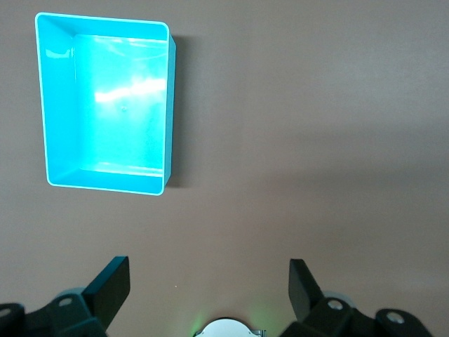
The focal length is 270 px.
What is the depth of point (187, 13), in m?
0.56
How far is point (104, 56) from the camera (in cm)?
58.2
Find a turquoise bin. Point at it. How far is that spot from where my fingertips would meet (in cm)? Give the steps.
Where the fingertips would meet: pixel (209, 274), depth ≈ 16.4 cm
Turquoise bin: pixel (106, 69), depth ≈ 58.9 cm
Forward = object depth − fingertip depth = 58.9 − 16.4 = 42.5 cm
Right of the fingertips ≈ -25.1 cm
Down from the fingertips ≈ -28.4 cm
Total distance = √(forward² + right² + down²) = √(42.5² + (-25.1)² + (-28.4)²) = 56.9 cm
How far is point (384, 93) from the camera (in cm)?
57.9
